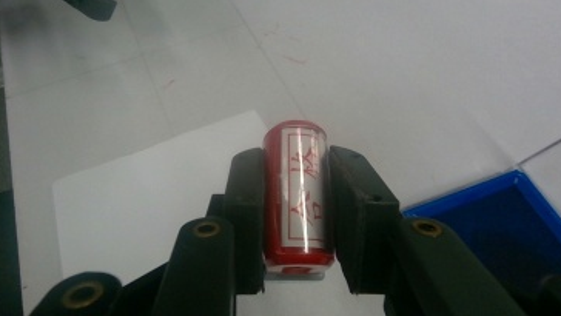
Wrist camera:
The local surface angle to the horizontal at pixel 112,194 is 0 deg.
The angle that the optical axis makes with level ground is 61 deg.
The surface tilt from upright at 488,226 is 88 deg.
